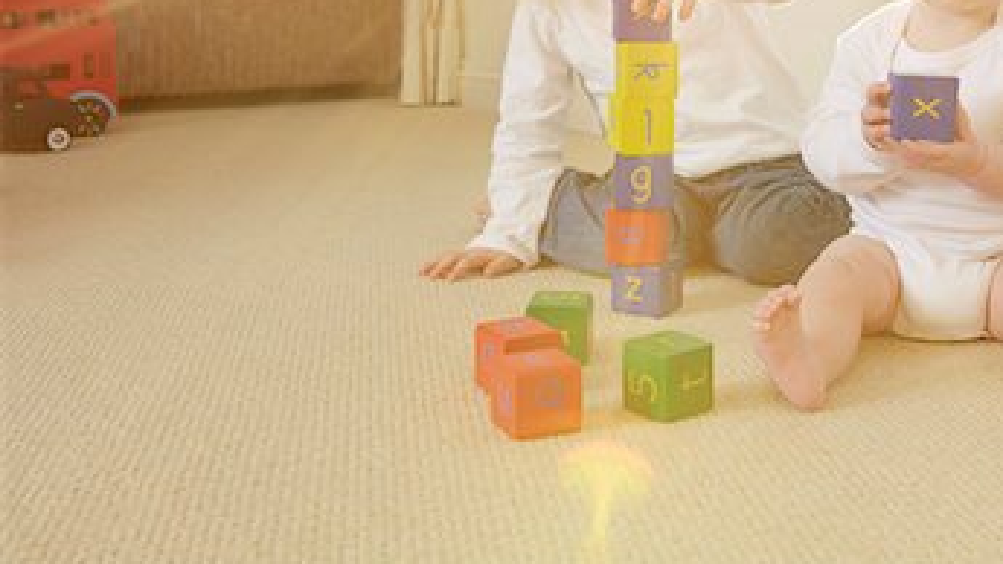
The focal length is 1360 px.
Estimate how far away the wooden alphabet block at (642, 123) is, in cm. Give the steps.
Edges: (612, 127), (675, 127)
Actual size ≈ 5.3 cm
Apparent size = 675 − 612 = 63 px
Depth = focal length × actual size ÷ apparent size = 1360 × 5.3 ÷ 63 = 114.4 cm
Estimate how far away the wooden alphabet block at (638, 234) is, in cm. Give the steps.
Edges: (604, 237), (670, 237)
Actual size ≈ 5.7 cm
Apparent size = 670 − 604 = 66 px
Depth = focal length × actual size ÷ apparent size = 1360 × 5.7 ÷ 66 = 117.5 cm
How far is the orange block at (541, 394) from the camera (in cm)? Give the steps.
Edges: (488, 395), (582, 395)
Actual size ≈ 6.2 cm
Apparent size = 582 − 488 = 94 px
Depth = focal length × actual size ÷ apparent size = 1360 × 6.2 ÷ 94 = 89.7 cm
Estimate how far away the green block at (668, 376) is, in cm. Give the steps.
Edges: (666, 330), (666, 422)
Actual size ≈ 6.4 cm
Apparent size = 422 − 330 = 92 px
Depth = focal length × actual size ÷ apparent size = 1360 × 6.4 ÷ 92 = 94.6 cm
